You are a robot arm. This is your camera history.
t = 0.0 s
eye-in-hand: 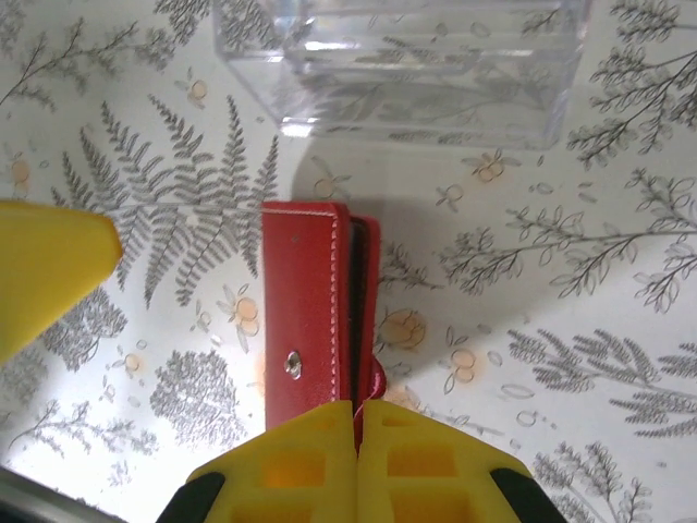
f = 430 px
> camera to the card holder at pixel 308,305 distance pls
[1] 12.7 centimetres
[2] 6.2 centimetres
[1] 12.7 centimetres
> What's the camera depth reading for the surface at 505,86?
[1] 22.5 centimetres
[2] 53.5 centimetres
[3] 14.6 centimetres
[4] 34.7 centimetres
[3] 14.6 centimetres
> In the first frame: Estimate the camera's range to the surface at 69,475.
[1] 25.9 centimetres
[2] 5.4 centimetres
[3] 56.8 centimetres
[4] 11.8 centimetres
[1] 25.9 centimetres
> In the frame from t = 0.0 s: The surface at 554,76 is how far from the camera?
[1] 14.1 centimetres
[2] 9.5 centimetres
[1] 14.1 centimetres
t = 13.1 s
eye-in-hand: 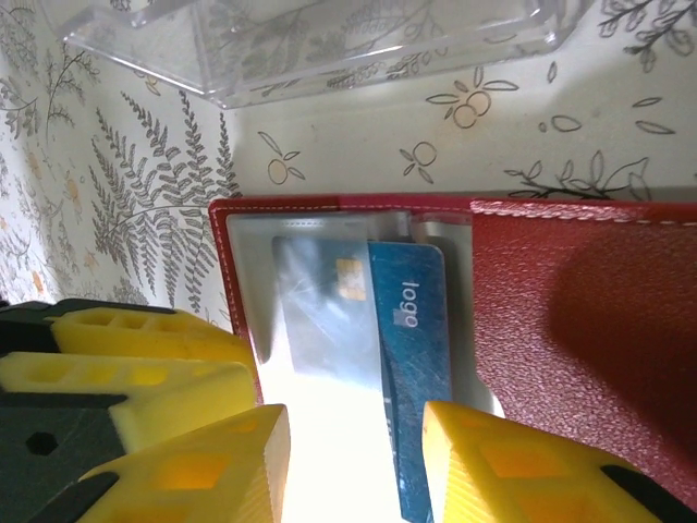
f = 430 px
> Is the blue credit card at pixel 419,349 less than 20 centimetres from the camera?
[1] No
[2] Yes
[2] Yes
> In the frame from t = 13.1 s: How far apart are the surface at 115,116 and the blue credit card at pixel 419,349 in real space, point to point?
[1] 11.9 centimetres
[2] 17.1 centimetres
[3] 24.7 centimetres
[2] 17.1 centimetres
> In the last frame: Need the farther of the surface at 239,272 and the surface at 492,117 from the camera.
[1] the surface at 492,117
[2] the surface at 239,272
[2] the surface at 239,272
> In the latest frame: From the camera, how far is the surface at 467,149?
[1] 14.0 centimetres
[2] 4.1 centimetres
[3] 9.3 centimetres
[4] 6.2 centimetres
[3] 9.3 centimetres
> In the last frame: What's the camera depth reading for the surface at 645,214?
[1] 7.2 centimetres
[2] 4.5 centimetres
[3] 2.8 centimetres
[1] 7.2 centimetres
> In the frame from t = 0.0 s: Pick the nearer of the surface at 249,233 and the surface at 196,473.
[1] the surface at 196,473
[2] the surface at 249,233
[1] the surface at 196,473
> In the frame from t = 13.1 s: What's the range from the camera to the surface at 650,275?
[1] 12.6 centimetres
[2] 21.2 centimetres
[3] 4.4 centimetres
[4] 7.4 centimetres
[4] 7.4 centimetres
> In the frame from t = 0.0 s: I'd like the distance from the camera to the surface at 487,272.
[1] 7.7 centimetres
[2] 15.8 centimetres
[2] 15.8 centimetres
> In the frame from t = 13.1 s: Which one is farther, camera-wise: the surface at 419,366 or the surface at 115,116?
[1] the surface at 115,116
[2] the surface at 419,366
[1] the surface at 115,116
